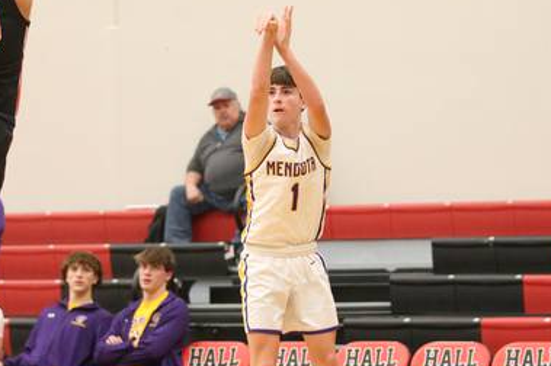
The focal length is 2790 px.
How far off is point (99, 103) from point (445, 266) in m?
5.64

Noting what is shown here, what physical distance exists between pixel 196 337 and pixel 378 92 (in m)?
5.74

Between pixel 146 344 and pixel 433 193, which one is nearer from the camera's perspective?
pixel 146 344

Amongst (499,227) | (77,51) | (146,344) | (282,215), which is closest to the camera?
(282,215)

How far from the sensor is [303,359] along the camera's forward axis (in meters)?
14.6

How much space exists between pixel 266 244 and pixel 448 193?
939 centimetres

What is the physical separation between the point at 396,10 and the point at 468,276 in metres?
5.11

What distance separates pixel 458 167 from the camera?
20.9 metres

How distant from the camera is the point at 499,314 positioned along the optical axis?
16.4 meters

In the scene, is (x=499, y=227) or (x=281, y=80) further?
(x=499, y=227)

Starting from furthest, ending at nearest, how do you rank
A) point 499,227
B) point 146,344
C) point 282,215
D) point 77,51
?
point 77,51 → point 499,227 → point 146,344 → point 282,215

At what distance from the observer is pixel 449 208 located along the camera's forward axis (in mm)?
19461

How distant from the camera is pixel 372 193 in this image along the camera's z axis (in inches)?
837

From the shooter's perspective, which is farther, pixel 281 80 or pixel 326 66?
pixel 326 66

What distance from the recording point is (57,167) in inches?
904

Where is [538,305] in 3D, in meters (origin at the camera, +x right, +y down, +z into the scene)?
(1.54, 0.72, 16.34)

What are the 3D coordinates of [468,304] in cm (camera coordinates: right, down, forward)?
(114, 72, 1645)

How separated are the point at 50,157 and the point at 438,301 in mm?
7237

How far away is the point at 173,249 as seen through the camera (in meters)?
18.2

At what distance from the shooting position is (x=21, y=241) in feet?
70.7

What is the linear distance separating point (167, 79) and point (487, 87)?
2.91 metres

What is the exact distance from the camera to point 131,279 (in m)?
18.0

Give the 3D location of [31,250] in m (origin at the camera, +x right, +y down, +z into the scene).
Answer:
(-1.74, 0.48, 19.89)
